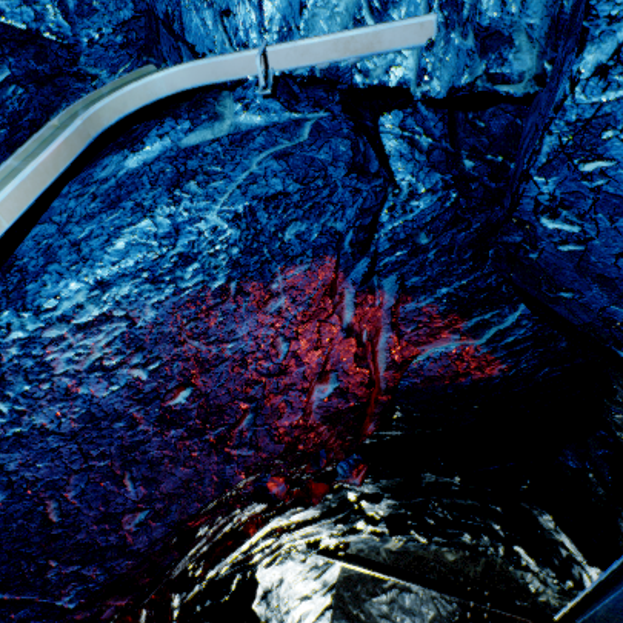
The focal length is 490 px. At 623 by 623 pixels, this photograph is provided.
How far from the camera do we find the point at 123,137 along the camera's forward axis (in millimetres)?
2355

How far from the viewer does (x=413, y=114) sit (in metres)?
2.52

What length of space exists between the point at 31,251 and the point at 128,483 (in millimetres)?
1197

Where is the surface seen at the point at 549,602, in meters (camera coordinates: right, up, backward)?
(5.20, -6.48, -11.95)

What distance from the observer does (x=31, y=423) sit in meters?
2.00

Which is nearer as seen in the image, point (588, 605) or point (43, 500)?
point (43, 500)

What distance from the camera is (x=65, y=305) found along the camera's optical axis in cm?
188

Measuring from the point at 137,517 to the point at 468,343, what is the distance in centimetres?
199

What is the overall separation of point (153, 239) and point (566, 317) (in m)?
1.62

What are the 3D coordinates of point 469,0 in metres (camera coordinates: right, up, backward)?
(0.61, 1.24, -2.06)

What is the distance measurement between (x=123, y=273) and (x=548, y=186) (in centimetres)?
155

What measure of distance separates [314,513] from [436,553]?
12.2 metres

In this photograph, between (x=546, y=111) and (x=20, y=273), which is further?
(x=20, y=273)

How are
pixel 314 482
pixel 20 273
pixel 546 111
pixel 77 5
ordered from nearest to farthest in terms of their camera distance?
pixel 546 111, pixel 20 273, pixel 77 5, pixel 314 482

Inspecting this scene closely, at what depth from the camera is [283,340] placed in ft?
7.94

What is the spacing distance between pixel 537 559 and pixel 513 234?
202 inches

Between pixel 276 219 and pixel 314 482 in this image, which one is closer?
pixel 276 219

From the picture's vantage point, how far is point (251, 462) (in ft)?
8.43

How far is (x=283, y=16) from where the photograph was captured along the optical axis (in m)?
2.25

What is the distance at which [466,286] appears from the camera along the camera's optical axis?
2708mm

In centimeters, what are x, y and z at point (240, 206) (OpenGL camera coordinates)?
(-32, 45, -210)

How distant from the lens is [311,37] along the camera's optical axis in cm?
224

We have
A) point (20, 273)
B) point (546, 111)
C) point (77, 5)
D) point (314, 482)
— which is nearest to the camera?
point (546, 111)
